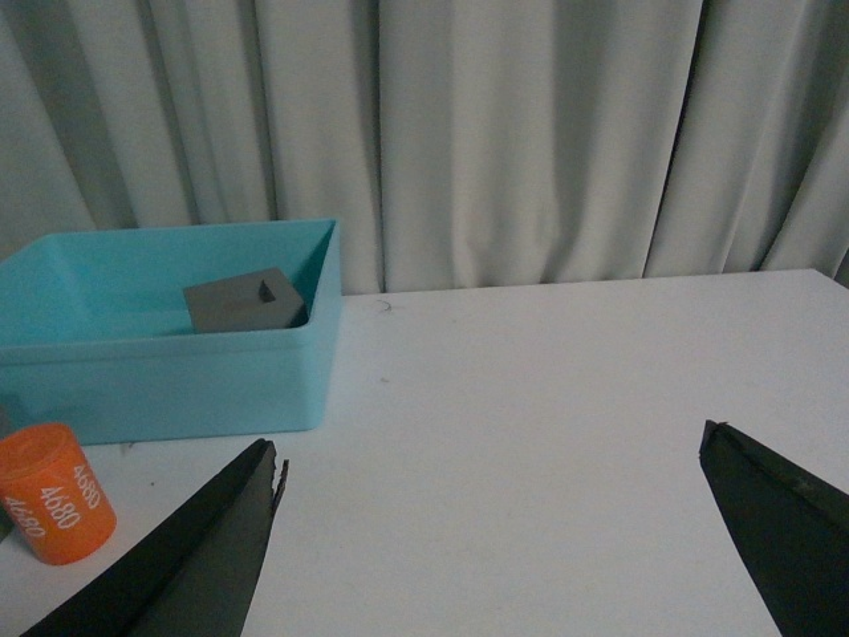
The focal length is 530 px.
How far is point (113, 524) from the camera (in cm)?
35.4
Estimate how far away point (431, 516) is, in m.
0.360
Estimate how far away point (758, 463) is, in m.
0.085
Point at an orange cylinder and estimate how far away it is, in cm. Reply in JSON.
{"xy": [51, 494], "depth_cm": 30.5}
